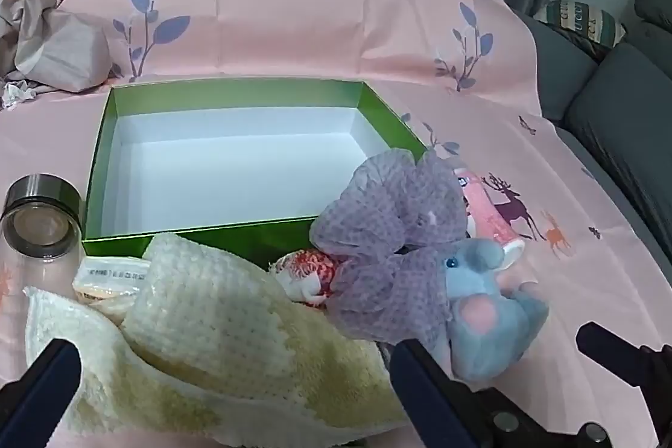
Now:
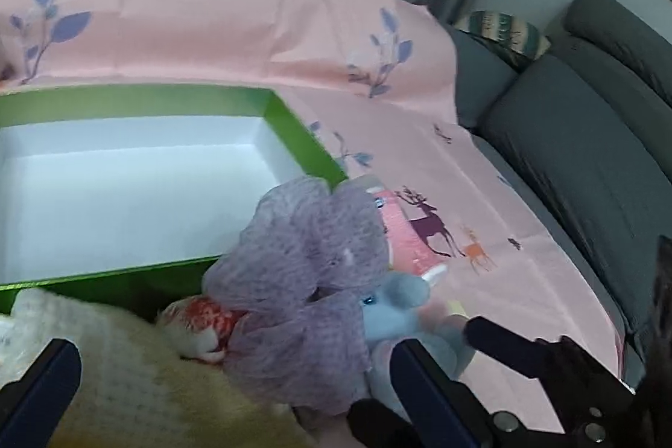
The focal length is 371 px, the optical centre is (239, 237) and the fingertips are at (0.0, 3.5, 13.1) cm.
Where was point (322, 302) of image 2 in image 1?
[409, 255]
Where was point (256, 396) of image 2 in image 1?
[350, 334]
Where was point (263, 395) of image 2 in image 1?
[356, 332]
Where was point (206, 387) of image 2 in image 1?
[309, 322]
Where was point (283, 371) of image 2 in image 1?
[375, 307]
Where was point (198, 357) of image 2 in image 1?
[303, 299]
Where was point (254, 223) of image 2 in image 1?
[352, 185]
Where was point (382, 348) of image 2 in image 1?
[461, 300]
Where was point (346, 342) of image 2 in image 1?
[429, 289]
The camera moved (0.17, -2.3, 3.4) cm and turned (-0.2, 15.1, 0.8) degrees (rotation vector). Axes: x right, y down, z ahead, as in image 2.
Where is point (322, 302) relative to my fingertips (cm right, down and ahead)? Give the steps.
Same point in image 1: (409, 255)
Lens distortion: small
Corrected for the turn = (409, 255) rotated by (0.2, -15.1, -0.8) degrees = (301, 251)
Shift in y = 251 − 302 = -51 px
Pixels from centre = 251 − 237 = 14 px
Depth = (focal length × move down − pixels from centre × move ahead) / shift = (371 × (-2.3) − 14 × 3.4) / (-51) = (-853.3 − 47.6) / (-51) = -900.9 / (-51) = 17.7 cm
Right of the camera ≈ 4.1 cm
Down from the camera ≈ 3.2 cm
From the fingertips = (right, down, depth) − fingertips = (4.1, 3.2, 17.7) − (0.0, 3.5, 13.1) = (4.1, -0.3, 4.6) cm
Between the fingers? no
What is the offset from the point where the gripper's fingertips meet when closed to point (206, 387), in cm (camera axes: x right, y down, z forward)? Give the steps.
Same point in image 1: (309, 322)
Lens distortion: too large to triangulate
Depth by eye ≈ 15.2 cm
Right of the camera ≈ -1.4 cm
Down from the camera ≈ 6.5 cm
From the fingertips = (right, down, depth) − fingertips = (-1.4, 6.5, 15.2) − (0.0, 3.5, 13.1) = (-1.4, 3.0, 2.1) cm
Between the fingers? no
